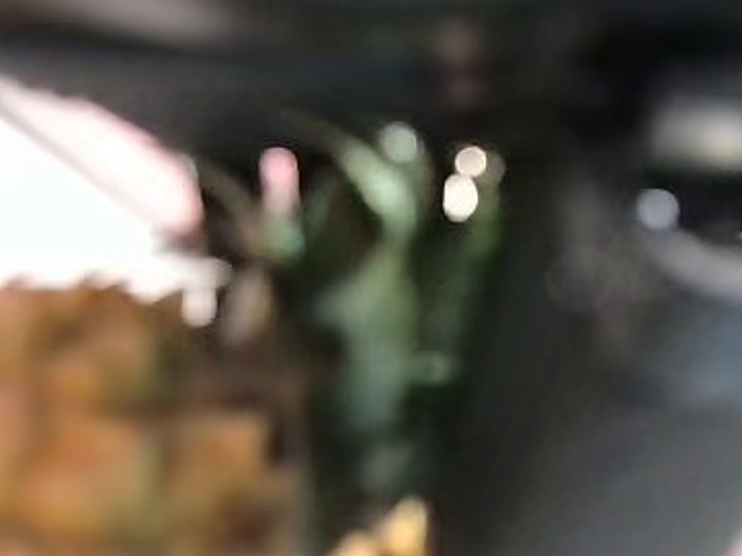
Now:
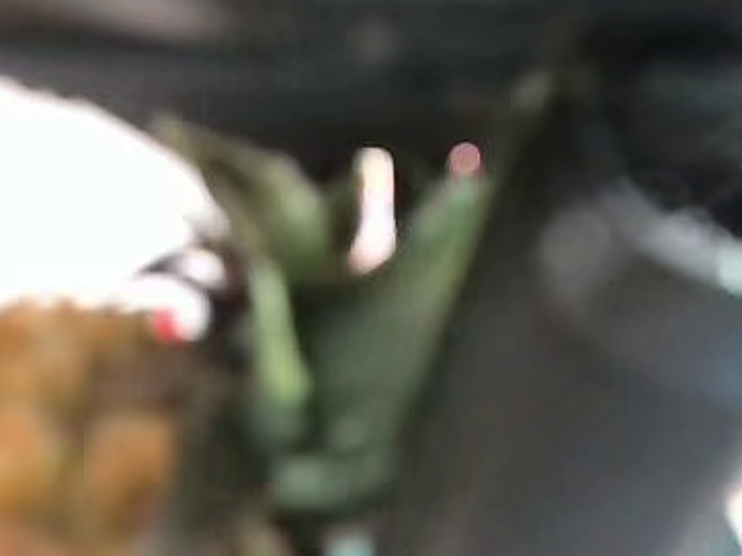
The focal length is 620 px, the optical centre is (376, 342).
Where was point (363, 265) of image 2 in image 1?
moved
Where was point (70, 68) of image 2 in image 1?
on the gripper
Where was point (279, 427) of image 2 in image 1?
moved
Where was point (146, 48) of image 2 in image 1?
on the gripper
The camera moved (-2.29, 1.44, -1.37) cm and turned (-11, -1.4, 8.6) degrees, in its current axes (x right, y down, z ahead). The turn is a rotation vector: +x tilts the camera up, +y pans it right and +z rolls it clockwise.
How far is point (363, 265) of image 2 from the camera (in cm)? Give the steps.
Match in image 1: it moved, so can't triangulate
Estimated depth ~ 8.6 cm
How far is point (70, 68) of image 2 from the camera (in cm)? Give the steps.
Match in image 1: it moves with the camera, so can't triangulate
Estimated depth ~ 5.5 cm
